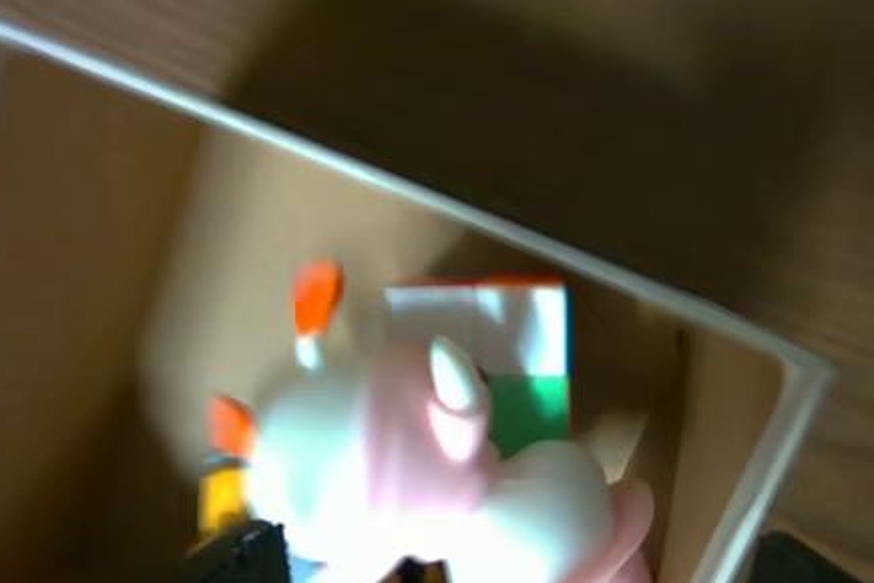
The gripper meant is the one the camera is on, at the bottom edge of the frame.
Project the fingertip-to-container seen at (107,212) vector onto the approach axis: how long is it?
111mm

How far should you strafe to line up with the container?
Left 117mm

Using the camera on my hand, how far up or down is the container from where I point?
Up 27mm

